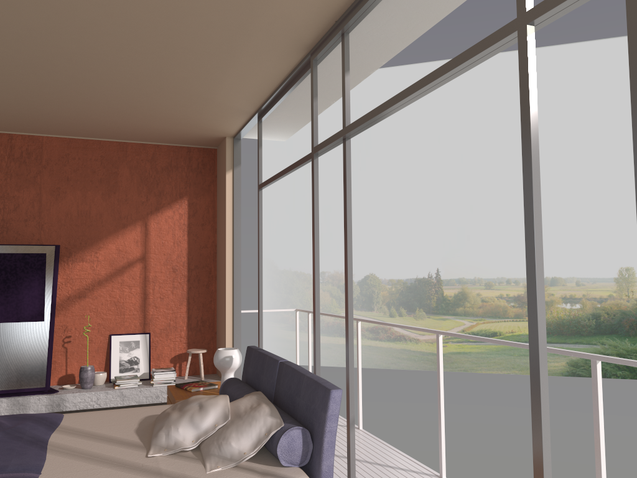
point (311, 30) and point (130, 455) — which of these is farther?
point (311, 30)

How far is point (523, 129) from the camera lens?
2009 millimetres

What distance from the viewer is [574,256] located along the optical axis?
20769 mm

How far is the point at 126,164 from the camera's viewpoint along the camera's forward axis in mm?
6727

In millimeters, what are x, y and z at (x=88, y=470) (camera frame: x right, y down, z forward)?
(-1091, 1094, 2610)

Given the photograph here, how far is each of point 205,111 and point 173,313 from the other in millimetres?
2607

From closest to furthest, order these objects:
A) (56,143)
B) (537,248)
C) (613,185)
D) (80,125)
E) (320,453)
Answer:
(537,248) → (320,453) → (80,125) → (56,143) → (613,185)

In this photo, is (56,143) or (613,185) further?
(613,185)

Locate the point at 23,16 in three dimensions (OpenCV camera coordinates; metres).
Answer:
(-1.90, -1.43, 3.54)

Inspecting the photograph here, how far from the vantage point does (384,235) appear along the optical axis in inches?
911

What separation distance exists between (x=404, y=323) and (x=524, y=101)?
69.5 feet

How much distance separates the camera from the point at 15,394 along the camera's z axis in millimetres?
5728

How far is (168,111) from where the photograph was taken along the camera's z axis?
18.4 feet

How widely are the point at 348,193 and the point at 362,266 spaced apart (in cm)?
1989

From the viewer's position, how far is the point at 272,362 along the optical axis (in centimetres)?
351

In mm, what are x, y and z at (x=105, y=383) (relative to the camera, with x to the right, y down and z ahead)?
(-2457, 1668, 6361)

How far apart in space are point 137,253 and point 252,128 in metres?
2.08

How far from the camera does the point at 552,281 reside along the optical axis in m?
20.9

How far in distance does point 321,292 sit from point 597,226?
11.2 meters

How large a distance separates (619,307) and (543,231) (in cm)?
379

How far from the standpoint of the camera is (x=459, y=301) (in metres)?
22.0

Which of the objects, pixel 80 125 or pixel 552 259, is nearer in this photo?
pixel 80 125

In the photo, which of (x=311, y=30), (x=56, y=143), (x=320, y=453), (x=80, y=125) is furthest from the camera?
(x=56, y=143)
